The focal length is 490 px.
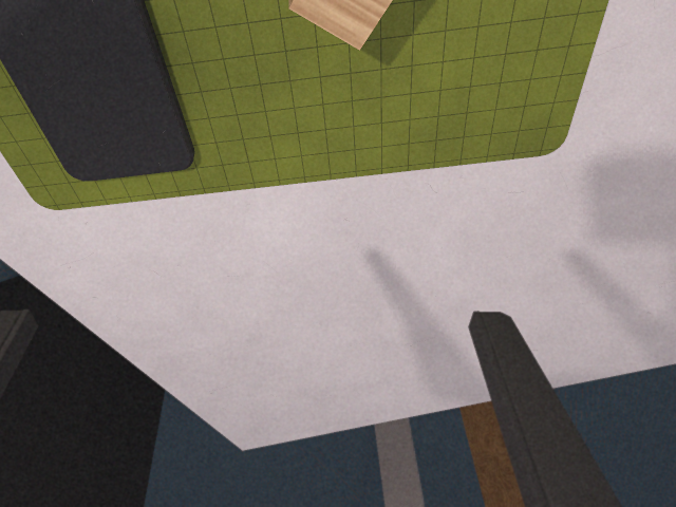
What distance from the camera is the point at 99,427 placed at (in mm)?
1298

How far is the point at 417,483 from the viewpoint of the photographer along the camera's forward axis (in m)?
1.752

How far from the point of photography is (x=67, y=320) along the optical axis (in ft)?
4.231

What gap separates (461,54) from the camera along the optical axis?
9.68 inches

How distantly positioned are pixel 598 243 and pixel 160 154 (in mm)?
298

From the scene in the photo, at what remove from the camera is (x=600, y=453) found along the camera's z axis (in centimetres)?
246.8

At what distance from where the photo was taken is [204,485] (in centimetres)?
247.5

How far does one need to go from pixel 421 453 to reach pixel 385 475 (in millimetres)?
595

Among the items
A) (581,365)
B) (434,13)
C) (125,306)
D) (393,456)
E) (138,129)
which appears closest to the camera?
(434,13)

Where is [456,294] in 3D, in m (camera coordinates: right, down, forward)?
(0.091, 0.031, 0.388)

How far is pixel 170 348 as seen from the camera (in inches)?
16.31

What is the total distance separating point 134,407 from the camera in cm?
145.6

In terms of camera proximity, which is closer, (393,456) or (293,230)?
(293,230)

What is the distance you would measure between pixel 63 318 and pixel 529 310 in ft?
4.103

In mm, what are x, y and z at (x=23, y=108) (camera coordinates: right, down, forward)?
(-162, -75, 245)

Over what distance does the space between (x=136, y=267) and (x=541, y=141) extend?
0.272m

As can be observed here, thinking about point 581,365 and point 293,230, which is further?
point 581,365
